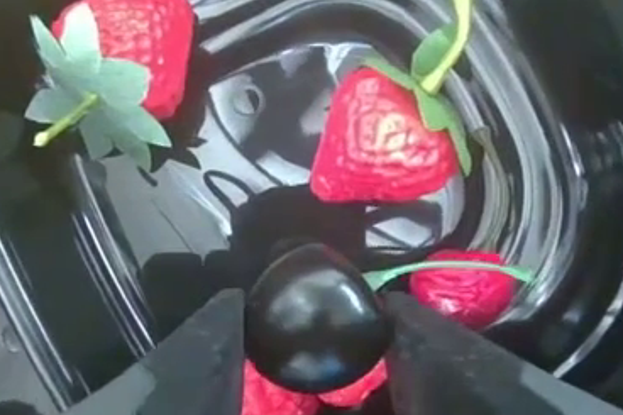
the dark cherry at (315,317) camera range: 0.09 m
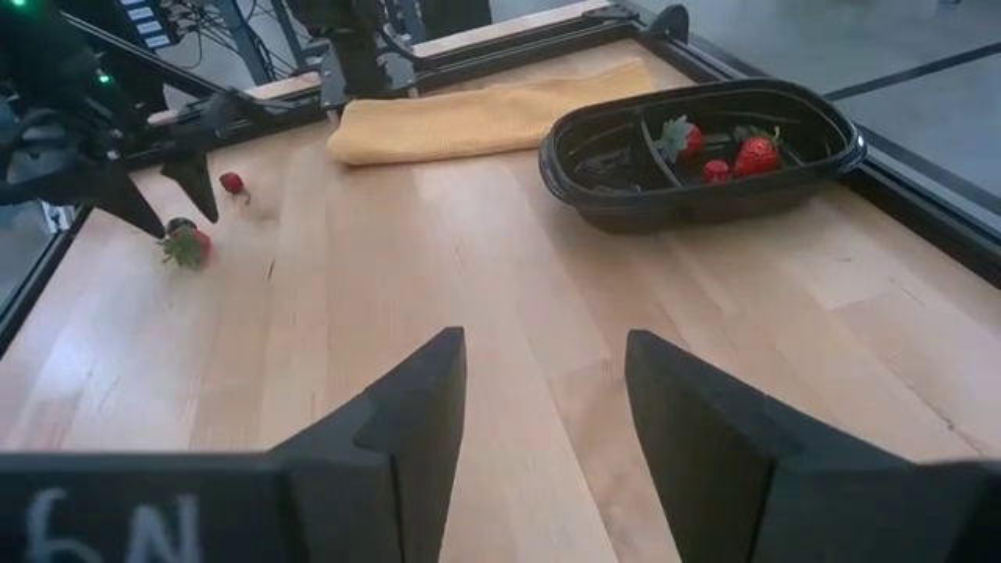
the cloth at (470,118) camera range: 0.56 m
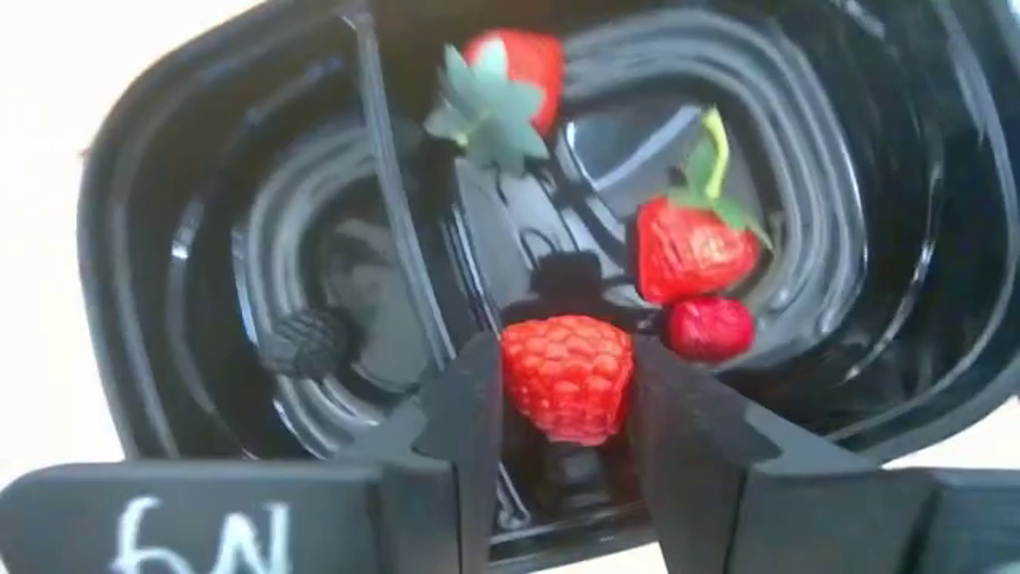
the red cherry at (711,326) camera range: 0.13 m
